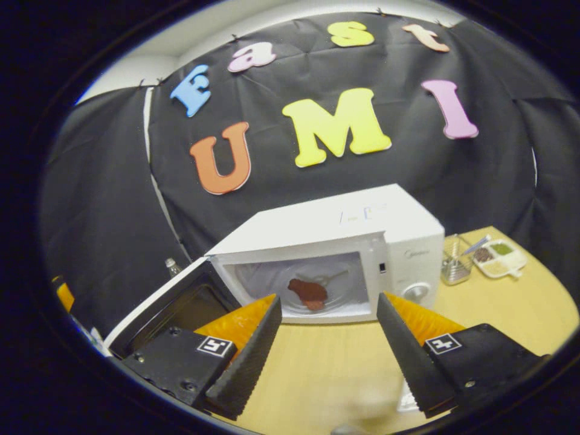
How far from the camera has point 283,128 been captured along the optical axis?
2.280 ft

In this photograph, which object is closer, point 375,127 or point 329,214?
point 329,214

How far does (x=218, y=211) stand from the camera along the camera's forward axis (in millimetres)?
856

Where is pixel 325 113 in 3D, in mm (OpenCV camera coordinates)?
(118, -462, 636)

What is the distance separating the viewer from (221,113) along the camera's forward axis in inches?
27.40

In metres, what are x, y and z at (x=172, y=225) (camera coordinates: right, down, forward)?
(-0.633, 0.042, 0.882)

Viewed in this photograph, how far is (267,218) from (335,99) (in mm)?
580

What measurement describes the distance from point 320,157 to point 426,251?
58.4 cm

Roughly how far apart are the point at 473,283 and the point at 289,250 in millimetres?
465

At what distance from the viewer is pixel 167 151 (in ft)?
2.65

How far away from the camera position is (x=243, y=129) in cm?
70.6

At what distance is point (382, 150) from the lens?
0.61 metres

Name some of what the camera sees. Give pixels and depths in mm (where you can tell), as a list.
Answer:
- divided dish (497, 257)
- white microwave oven (355, 226): 285 mm

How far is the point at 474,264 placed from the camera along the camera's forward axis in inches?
13.07

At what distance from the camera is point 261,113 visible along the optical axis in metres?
0.69

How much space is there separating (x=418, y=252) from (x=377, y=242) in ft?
0.20

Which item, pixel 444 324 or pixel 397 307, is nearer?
pixel 444 324

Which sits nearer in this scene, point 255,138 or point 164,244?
point 255,138
